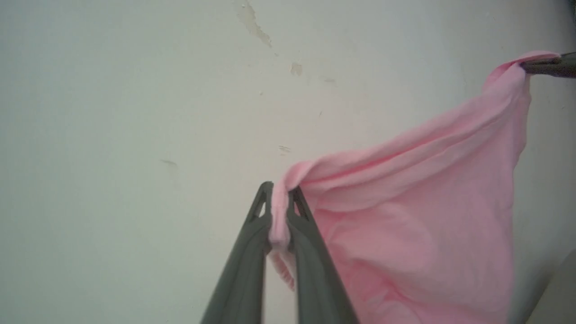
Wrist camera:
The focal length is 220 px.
Estimate the real-world distance between the pale wall at <135, 113> and the spot at <177, 214>. Use inches. Leave out the unit.

5.1

Compare the depth of the spot at <487, 39> and the pale wall at <135, 113>. Which is farther?

spot at <487, 39>

What's the distance from my viewpoint to the spot at <190, 147>, in inches? Leave out the unit.

10.6

Looking at this photo, what's the depth of the spot at <177, 214>, in inches? Leave out the unit.

10.6

